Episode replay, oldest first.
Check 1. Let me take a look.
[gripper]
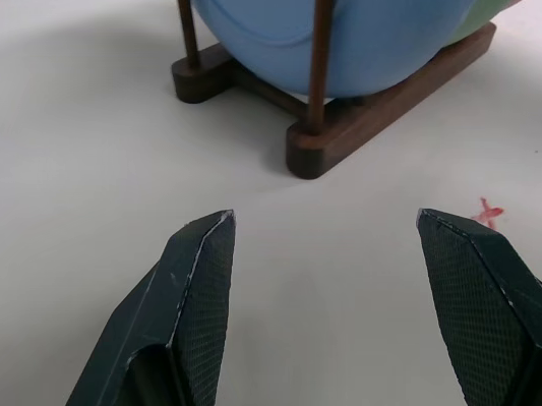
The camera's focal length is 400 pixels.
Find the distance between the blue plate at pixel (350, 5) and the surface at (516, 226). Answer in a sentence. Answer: A string stretched from the blue plate at pixel (350, 5) to the surface at (516, 226) would measure 12.3 centimeters.
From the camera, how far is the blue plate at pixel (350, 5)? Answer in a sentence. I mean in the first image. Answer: From where the picture was taken, the blue plate at pixel (350, 5) is about 14.7 centimeters away.
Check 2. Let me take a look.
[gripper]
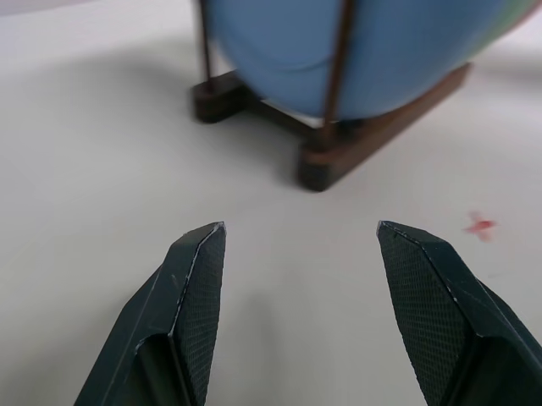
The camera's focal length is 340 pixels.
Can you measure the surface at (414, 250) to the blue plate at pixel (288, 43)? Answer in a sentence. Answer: The Euclidean distance from the surface at (414, 250) to the blue plate at pixel (288, 43) measures 12.7 centimeters.
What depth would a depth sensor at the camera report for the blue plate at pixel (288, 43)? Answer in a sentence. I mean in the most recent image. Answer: The depth of the blue plate at pixel (288, 43) is 16.4 centimeters.
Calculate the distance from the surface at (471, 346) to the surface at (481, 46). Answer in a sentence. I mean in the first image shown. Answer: The distance from the surface at (471, 346) to the surface at (481, 46) is 27.0 centimeters.
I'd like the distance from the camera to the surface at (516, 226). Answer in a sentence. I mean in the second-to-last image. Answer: From the look of it, the surface at (516, 226) is 17.8 centimeters from the camera.
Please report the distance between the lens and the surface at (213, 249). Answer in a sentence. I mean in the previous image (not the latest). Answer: The surface at (213, 249) lies at roughly 8.4 centimeters from the camera.
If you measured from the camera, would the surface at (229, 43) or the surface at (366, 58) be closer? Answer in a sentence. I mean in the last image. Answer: When the surface at (229, 43) and the surface at (366, 58) are compared by distance to the camera, the closer is the surface at (366, 58).
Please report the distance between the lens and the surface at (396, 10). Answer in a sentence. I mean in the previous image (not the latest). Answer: Seen from the camera, the surface at (396, 10) lies at a depth of 14.1 centimeters.
